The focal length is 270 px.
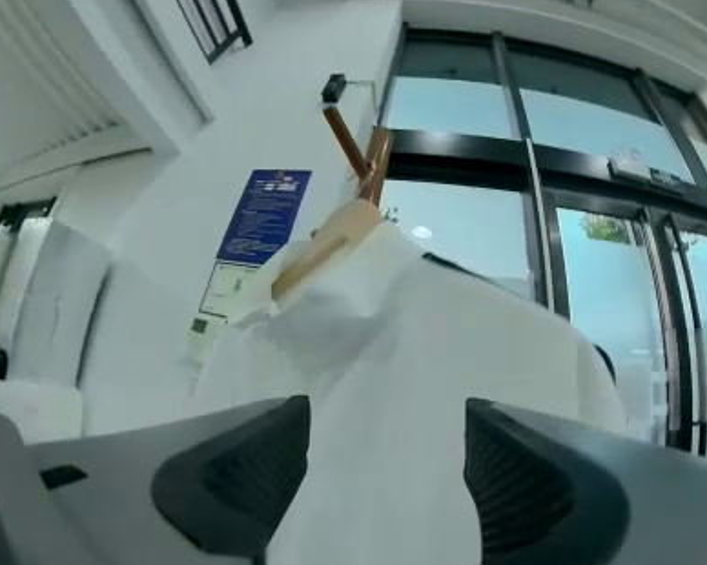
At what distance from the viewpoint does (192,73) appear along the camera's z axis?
1.212m

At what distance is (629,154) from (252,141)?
2321 millimetres

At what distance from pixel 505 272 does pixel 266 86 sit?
1.799 meters

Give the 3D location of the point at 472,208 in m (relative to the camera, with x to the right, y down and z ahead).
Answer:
(0.657, -0.407, 1.401)

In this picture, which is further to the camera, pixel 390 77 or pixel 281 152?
pixel 390 77

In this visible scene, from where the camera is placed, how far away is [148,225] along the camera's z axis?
49.67 inches

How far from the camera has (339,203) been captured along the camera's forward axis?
1101 millimetres

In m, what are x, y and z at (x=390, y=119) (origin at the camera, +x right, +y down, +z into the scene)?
(0.244, -1.145, 1.733)

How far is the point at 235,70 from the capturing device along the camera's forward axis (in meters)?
1.682

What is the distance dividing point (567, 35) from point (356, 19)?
2164mm

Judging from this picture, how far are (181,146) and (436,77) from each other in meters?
2.016

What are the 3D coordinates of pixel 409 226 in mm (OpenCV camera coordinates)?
(292, -294, 1416)

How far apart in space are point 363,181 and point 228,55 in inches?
101.13

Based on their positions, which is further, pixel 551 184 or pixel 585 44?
pixel 585 44

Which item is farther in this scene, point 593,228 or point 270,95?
point 270,95

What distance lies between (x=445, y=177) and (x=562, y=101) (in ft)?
4.730

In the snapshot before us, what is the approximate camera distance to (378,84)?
4.838 ft

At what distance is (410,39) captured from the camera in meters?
2.187

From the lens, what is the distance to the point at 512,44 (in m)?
1.941

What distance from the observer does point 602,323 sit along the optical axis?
3.383 ft

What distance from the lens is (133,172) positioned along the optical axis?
1.480 metres
